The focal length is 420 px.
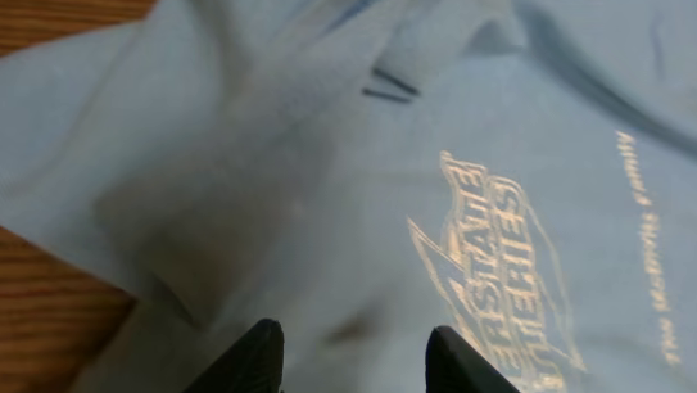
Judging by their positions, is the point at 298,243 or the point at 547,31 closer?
the point at 298,243

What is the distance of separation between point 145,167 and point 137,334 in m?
0.05

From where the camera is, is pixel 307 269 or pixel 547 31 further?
pixel 547 31

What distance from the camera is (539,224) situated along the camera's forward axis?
0.538ft

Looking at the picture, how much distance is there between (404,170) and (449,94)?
0.04m

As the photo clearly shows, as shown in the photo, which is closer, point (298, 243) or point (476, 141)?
point (298, 243)

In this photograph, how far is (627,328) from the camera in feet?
0.55

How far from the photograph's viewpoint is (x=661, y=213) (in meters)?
0.18

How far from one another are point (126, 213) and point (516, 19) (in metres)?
0.17

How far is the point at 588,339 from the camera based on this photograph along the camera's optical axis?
0.16 m

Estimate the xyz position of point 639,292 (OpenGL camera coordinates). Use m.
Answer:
(0.122, -0.040, -0.170)

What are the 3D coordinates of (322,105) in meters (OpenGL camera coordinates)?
(-0.009, 0.032, -0.146)

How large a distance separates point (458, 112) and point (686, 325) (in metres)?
0.13

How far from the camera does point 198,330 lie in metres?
0.13

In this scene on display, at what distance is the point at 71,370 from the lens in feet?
0.41

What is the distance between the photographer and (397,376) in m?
0.14

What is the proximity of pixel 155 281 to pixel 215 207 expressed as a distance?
0.094 feet

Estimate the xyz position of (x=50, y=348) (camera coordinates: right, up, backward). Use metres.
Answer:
(-0.088, -0.045, -0.125)

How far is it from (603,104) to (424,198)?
9.5 centimetres

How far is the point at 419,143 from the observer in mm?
158

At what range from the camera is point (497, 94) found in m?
0.17
